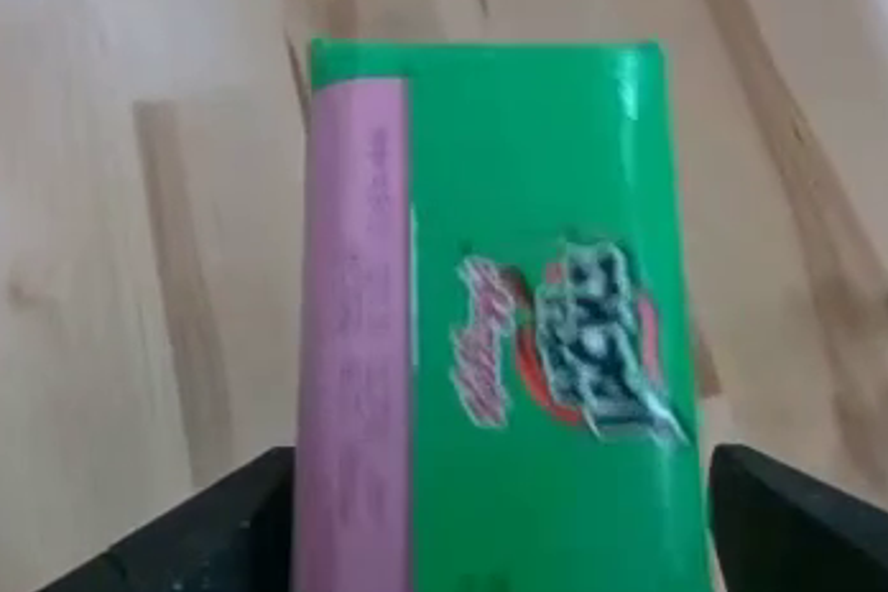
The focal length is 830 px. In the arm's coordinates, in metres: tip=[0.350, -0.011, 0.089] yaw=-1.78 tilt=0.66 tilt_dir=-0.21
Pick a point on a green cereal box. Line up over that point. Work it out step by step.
Green cereal box: pixel (506, 381)
Spot straight below the gripper: (532, 493)
Offset right in the picture ~ -0.005 m
Offset up in the picture ~ 0.006 m
Picture right, in the arm's axes = (cos(yaw), sin(yaw)) = (cos(-1.78), sin(-1.78)) = (-0.208, -0.978)
Picture up, in the arm's axes = (-sin(yaw), cos(yaw)) = (0.978, -0.208)
Move = offset right * picture right + offset up * picture up = -0.005 * (-0.208, -0.978) + 0.006 * (0.978, -0.208) = (0.007, 0.004) m
Goal = tip + move = (0.350, -0.011) + (0.007, 0.004) = (0.357, -0.007) m
Distance to move = sqrt(0.007**2 + 0.004**2) = 0.008 m
Already lined up (within 0.02 m)? 0.008 < 0.02, so yes
